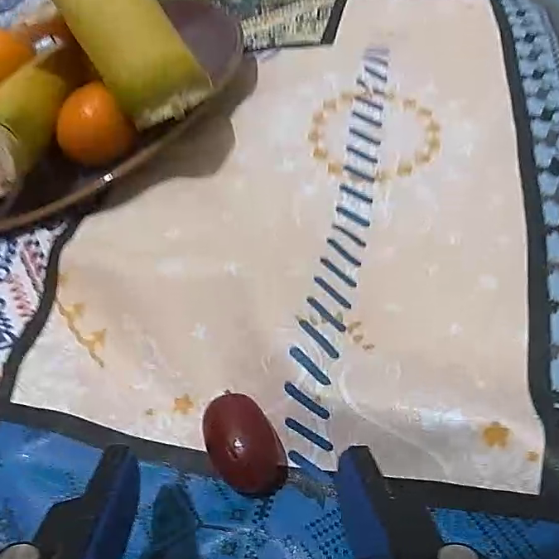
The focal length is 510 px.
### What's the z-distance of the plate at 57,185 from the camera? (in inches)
Approximately 8.0in.

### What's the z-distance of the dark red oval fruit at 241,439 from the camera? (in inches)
Approximately 5.3in.

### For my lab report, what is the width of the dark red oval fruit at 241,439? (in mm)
Approximately 19mm.

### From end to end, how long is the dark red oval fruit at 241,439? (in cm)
Approximately 3.0cm.

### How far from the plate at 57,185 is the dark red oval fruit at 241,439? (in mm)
Approximately 139mm.

